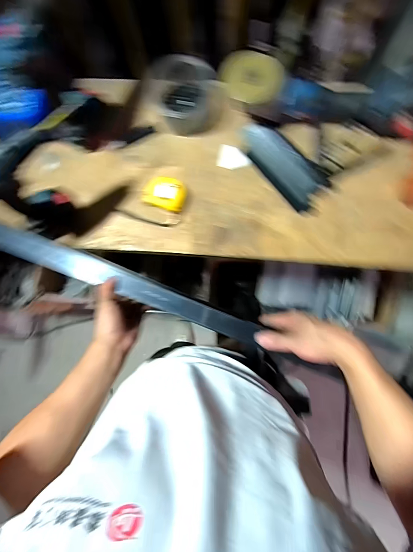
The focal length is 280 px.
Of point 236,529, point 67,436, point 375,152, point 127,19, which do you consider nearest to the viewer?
point 236,529

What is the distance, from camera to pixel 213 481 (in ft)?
0.727

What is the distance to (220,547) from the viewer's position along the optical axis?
0.589 feet

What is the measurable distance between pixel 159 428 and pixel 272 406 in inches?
5.73

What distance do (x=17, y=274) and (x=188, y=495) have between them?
1252mm

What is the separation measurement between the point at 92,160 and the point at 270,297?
0.677 m

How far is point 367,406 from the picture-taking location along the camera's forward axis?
374mm

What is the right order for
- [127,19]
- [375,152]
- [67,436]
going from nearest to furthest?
1. [67,436]
2. [375,152]
3. [127,19]

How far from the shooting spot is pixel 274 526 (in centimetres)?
20.0

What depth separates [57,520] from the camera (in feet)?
0.640

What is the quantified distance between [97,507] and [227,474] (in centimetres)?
10.2

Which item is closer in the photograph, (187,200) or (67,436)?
(67,436)

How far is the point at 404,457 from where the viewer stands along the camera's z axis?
33.3 centimetres

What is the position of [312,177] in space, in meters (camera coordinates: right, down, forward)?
(0.212, -0.196, 0.556)

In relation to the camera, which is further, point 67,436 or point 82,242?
point 82,242

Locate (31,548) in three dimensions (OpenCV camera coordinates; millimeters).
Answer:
(-114, 177, 181)

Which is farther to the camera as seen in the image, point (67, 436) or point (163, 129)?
point (163, 129)

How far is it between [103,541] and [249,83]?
2.096ft

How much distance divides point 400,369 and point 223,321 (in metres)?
1.113

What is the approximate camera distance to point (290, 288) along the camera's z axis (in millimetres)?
946

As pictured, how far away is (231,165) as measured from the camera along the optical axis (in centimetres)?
58.3

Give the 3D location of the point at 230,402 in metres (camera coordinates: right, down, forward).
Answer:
(0.029, 0.152, 0.334)

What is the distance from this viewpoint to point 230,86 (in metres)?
0.524
